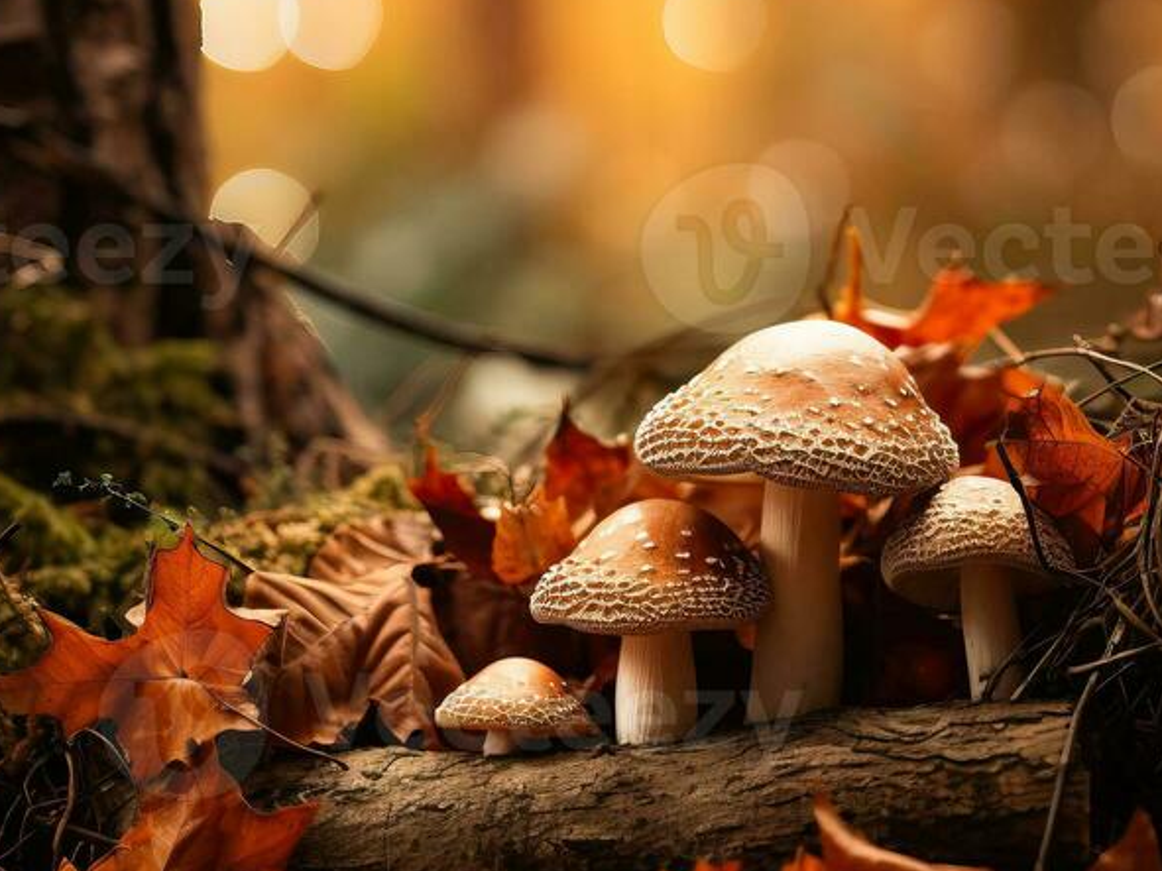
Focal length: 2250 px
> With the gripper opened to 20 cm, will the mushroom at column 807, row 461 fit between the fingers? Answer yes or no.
Yes.
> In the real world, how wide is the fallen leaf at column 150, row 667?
Approx. 8.3 cm.
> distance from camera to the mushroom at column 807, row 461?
Approx. 63.9 cm.
